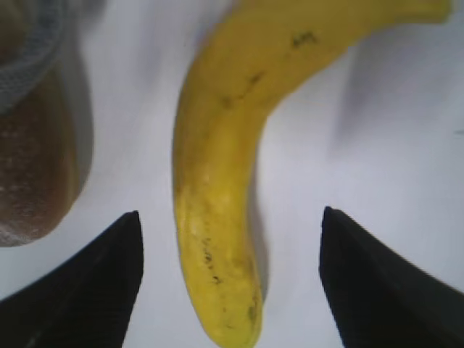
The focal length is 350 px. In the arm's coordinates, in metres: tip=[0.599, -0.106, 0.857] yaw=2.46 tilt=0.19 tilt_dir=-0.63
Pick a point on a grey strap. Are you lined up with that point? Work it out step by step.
Grey strap: pixel (22, 74)
Going straight down, the gripper lands at: (240, 197)
Offset right in the image ~ -0.079 m
Offset up in the image ~ 0.047 m
Image right, in the arm's axes = (cos(yaw), sin(yaw)) = (cos(2.46), sin(2.46)) = (-0.777, 0.630)
Image up, in the arm's axes = (-sin(yaw), cos(yaw)) = (-0.630, -0.777)
Move = offset right * image right + offset up * image up = -0.079 * (-0.777, 0.630) + 0.047 * (-0.630, -0.777) = (0.032, -0.086) m
New position = tip + move = (0.599, -0.106) + (0.032, -0.086) = (0.631, -0.192) m
Length of the move = sqrt(0.032**2 + (-0.086)**2) = 0.092 m
Lined up (within 0.02 m)? 0.092 >= 0.02, so no
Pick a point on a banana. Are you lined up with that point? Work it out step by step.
Banana: pixel (270, 43)
Going straight down, the gripper lands at: (240, 197)
Offset right in the image ~ 0.010 m
Offset up in the image ~ 0.059 m
Image right, in the arm's axes = (cos(yaw), sin(yaw)) = (cos(2.46), sin(2.46)) = (-0.777, 0.630)
Image up, in the arm's axes = (-sin(yaw), cos(yaw)) = (-0.630, -0.777)
Move = offset right * image right + offset up * image up = 0.010 * (-0.777, 0.630) + 0.059 * (-0.630, -0.777) = (-0.045, -0.040) m
New position = tip + move = (0.599, -0.106) + (-0.045, -0.040) = (0.554, -0.146) m
Length of the move = sqrt((-0.045)**2 + (-0.040)**2) = 0.060 m
Lined up (within 0.02 m)? 0.060 >= 0.02, so no
